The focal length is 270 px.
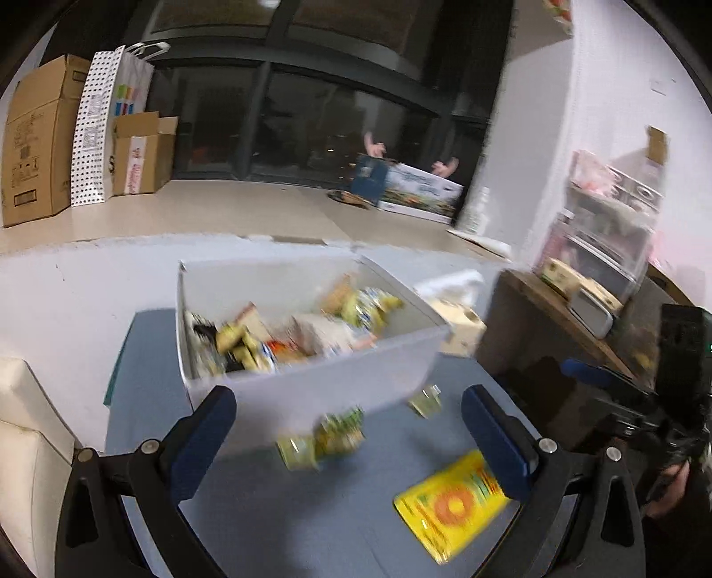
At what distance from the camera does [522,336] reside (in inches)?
40.16

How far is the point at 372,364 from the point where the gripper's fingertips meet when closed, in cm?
12.9

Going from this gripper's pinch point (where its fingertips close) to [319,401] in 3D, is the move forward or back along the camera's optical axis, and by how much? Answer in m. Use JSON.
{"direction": "forward", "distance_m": 0.115}

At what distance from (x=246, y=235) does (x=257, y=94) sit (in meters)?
0.633

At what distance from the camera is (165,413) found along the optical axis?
24.1 centimetres

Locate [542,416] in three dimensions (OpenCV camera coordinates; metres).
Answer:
(0.959, 0.548, 1.047)

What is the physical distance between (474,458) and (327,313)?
0.891ft

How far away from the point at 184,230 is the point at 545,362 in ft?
4.822

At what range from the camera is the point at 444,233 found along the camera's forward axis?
2.494 feet

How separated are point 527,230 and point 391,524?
80.2 centimetres

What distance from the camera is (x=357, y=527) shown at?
198mm

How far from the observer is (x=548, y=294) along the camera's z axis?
0.609 metres

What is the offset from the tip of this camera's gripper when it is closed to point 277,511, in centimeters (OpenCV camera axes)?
(-6.7, 15.4, 6.4)

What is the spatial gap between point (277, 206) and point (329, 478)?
536 millimetres

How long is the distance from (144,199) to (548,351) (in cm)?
162.7

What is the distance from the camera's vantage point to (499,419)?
79 millimetres

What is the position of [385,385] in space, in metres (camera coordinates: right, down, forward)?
(0.039, 0.089, 0.302)

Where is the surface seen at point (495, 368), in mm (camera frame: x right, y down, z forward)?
(649, 275, 1089)

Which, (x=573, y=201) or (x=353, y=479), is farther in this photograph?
(x=573, y=201)

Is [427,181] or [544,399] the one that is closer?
[427,181]

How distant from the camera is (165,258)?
1.123 feet

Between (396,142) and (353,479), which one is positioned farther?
(396,142)

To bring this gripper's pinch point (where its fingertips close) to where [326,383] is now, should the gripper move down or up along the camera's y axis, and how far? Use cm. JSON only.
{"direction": "down", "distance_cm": 3.1}

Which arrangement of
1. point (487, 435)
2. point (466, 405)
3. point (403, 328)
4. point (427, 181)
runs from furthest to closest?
point (427, 181) → point (403, 328) → point (466, 405) → point (487, 435)

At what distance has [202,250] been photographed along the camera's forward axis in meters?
0.365

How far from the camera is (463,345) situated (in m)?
0.454

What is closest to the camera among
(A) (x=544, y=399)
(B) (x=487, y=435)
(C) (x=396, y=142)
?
(B) (x=487, y=435)
